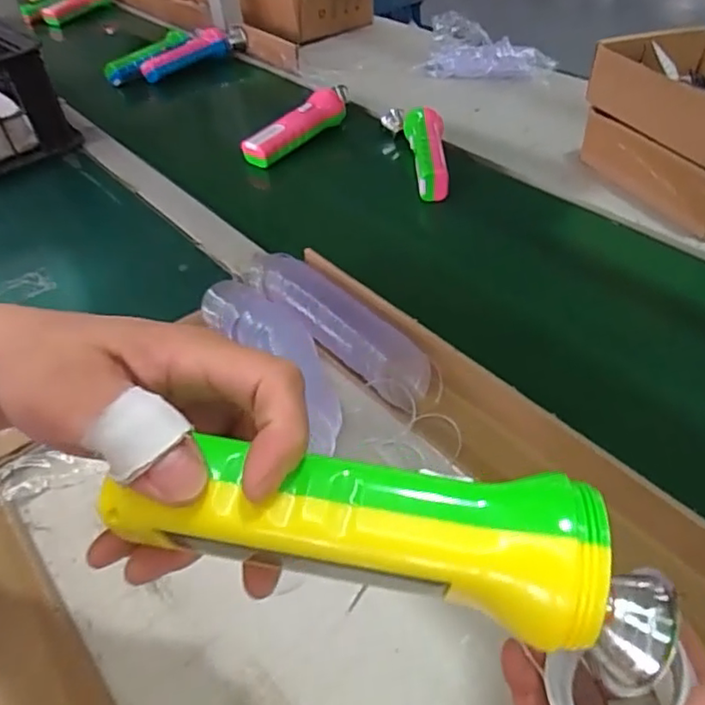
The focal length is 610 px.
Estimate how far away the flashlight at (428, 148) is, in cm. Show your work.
Endpoints: (420, 107), (431, 202)
Actual size ~ 12.0 cm
Size in pixels = sqrt((431 - 420)**2 + (202 - 107)**2) = 96 px
Depth = focal length * actual size / size in pixels = 610 * 12.0 / 96 = 76.2 cm
